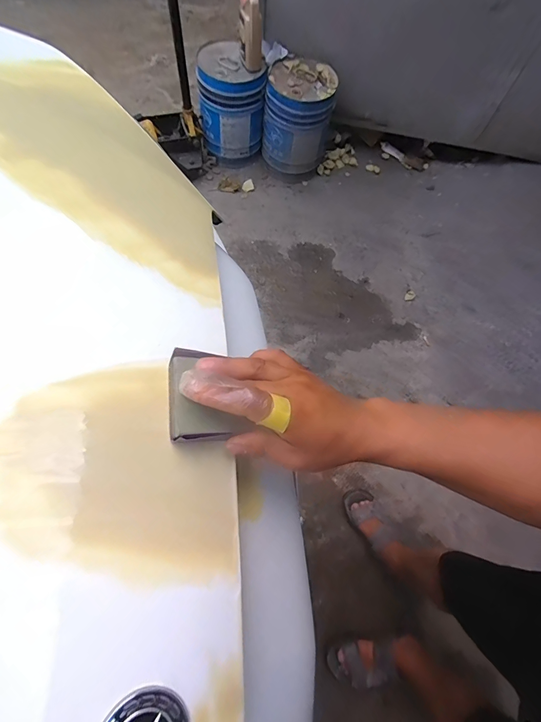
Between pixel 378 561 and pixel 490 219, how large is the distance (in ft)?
4.462

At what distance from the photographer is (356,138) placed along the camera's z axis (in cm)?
161.4

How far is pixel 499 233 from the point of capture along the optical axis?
56.69 inches

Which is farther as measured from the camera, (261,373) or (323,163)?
(323,163)

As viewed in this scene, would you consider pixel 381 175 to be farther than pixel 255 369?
Yes

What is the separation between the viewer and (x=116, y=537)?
0.807 ft

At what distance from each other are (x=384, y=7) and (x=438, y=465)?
61.62 inches

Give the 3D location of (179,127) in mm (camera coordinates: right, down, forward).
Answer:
(-381, -970, 1492)

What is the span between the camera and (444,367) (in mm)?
1276

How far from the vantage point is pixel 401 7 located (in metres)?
1.177

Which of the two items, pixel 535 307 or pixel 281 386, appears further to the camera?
pixel 535 307

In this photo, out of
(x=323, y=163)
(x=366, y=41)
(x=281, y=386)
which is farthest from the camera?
(x=323, y=163)

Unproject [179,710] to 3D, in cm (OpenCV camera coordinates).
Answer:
(-5.6, 21.6, 22.1)

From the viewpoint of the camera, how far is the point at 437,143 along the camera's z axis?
1.557 m

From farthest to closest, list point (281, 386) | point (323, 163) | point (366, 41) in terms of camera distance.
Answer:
point (323, 163) → point (366, 41) → point (281, 386)

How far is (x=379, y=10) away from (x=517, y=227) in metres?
0.920

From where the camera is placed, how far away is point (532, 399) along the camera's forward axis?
3.931 feet

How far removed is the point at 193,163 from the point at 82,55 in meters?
0.776

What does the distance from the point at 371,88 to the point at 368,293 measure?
80.6 cm

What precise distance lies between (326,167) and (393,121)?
1.050 ft

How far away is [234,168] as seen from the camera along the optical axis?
1.544 meters

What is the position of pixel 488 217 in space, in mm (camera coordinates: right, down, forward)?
(887, -583, 1457)

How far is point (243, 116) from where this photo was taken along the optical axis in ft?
4.496
